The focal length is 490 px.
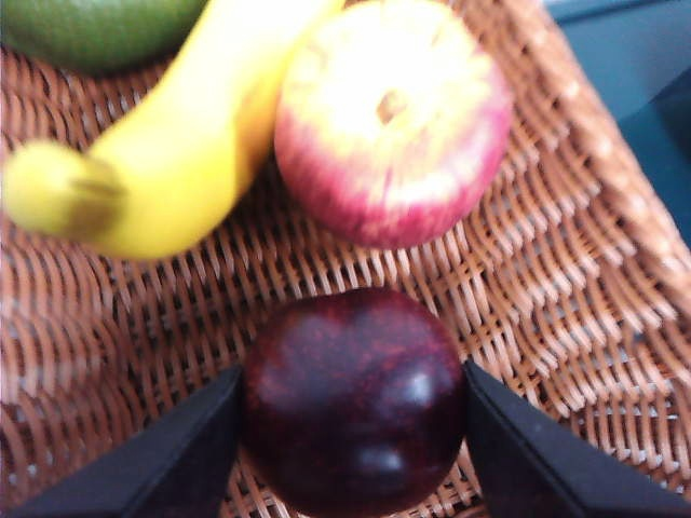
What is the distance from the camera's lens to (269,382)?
11.1 cm

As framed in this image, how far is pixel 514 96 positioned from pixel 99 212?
13.0 centimetres

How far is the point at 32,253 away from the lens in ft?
0.474

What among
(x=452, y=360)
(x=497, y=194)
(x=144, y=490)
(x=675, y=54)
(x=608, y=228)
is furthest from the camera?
(x=675, y=54)

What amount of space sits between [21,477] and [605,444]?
0.164 m

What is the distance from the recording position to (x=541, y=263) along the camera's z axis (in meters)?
0.166

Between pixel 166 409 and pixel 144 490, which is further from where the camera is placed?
pixel 166 409

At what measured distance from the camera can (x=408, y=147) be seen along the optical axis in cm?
12.6

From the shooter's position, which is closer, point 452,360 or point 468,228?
point 452,360

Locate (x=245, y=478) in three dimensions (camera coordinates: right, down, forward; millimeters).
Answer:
(-35, 72, 161)

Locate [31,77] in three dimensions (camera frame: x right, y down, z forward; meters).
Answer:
(-0.116, -0.066, 0.176)

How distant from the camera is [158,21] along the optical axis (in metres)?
0.163

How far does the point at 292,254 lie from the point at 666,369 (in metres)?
0.124

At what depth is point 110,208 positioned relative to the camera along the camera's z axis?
10.1 cm

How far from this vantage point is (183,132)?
0.425 feet

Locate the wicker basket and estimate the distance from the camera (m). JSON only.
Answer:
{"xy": [583, 271], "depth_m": 0.154}

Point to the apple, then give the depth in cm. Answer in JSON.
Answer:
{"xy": [394, 120], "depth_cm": 12.8}

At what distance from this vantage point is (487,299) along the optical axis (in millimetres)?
184

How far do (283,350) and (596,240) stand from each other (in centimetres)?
10.0
